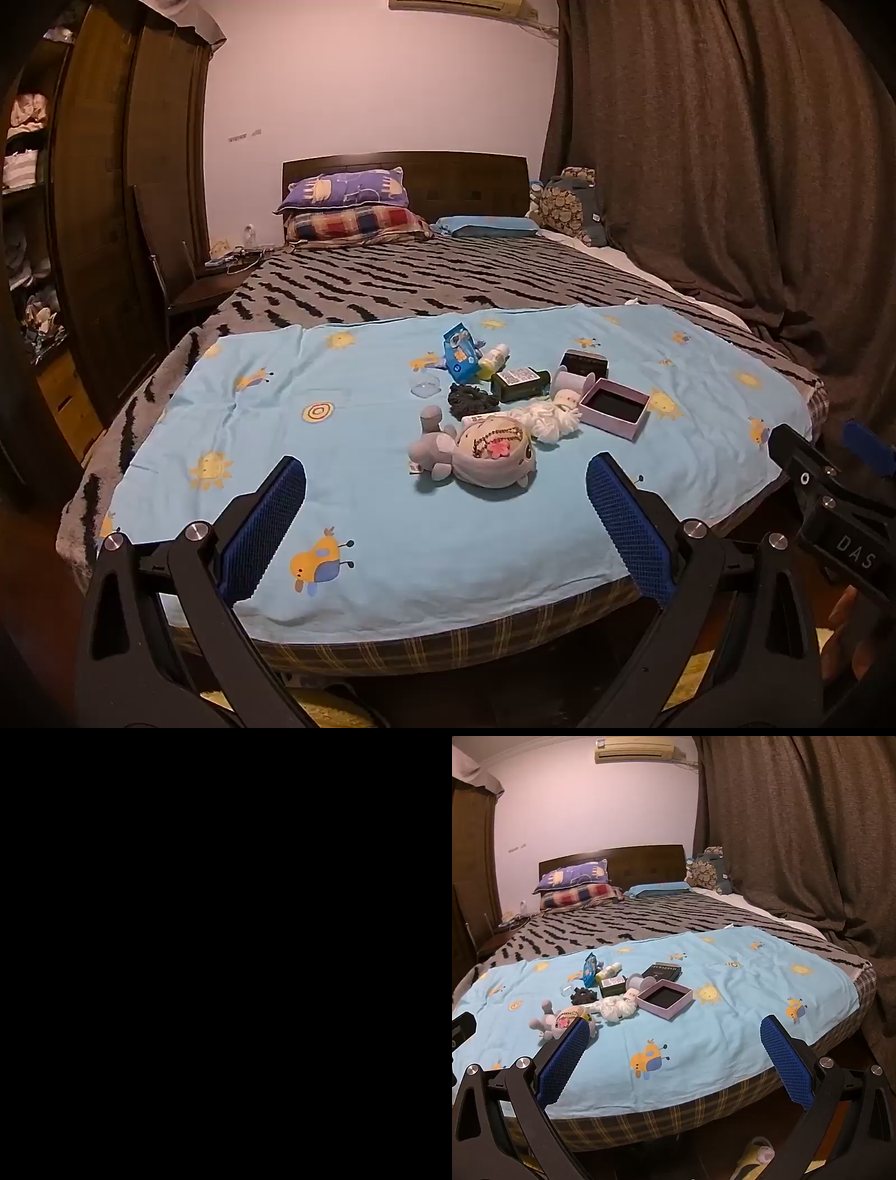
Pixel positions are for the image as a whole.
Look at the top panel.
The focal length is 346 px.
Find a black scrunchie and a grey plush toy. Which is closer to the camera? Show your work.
Black scrunchie: pixel (470, 402), depth ≈ 41.9 cm
Grey plush toy: pixel (476, 454), depth ≈ 30.5 cm
Comparison: 30.5 < 41.9
Closer: grey plush toy
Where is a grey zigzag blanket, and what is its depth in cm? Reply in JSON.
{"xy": [419, 281], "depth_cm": 98.2}
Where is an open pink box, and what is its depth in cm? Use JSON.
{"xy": [614, 408], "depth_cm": 40.7}
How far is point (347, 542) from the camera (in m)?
0.262
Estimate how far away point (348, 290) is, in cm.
93.6
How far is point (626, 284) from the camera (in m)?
1.019
